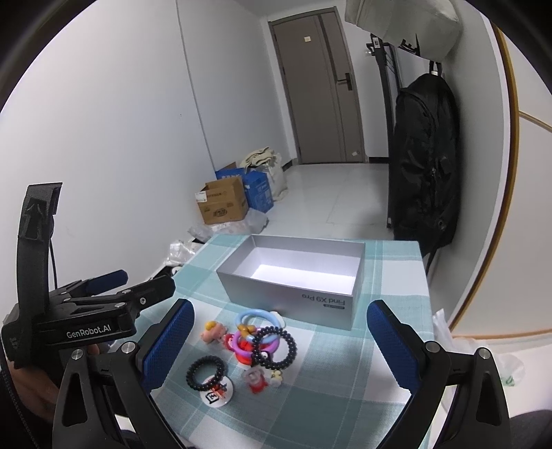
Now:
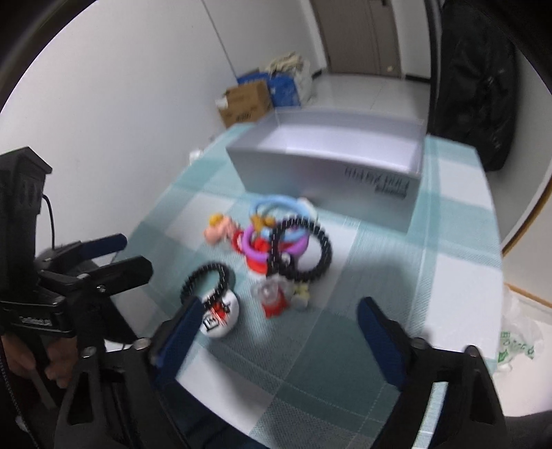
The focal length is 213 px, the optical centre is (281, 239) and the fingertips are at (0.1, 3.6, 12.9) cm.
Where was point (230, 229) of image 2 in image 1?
[222, 333]
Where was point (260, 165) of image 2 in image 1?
[242, 287]
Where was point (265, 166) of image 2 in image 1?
[245, 288]
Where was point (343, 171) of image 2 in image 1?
[300, 295]
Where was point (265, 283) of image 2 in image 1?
[251, 371]
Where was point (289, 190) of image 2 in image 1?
[263, 304]
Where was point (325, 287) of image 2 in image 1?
[292, 372]
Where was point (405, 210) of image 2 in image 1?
[345, 316]
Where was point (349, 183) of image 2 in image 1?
[305, 302]
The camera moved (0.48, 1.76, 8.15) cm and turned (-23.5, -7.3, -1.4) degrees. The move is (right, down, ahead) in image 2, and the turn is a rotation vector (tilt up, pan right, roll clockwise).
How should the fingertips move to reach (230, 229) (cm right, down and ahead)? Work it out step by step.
Same point in image 1: (222, 333)
Lens distortion: too large to triangulate
Depth ≈ 20.0 cm
Right of the camera = (x - centre x) * depth / focal length = (230 - 281) * 20.0 / 213 = -4.8 cm
Down from the camera = (y - centre y) * depth / focal length = (229 - 239) * 20.0 / 213 = -0.9 cm
Offset = (right, down, depth) - fingertips = (-4.8, -0.9, 20.0) - (0.1, 3.6, 12.9) = (-4.9, -4.5, 7.1) cm
Between the fingers? no
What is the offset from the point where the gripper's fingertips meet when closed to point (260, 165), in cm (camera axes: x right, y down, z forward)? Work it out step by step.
Same point in image 1: (242, 287)
Lens distortion: too large to triangulate
Depth ≈ 19.4 cm
Right of the camera ≈ -1.9 cm
Down from the camera ≈ -7.0 cm
Offset = (right, down, depth) - fingertips = (-1.9, -7.0, 19.4) - (0.1, 3.6, 12.9) = (-2.0, -10.6, 6.5) cm
Between the fingers? no
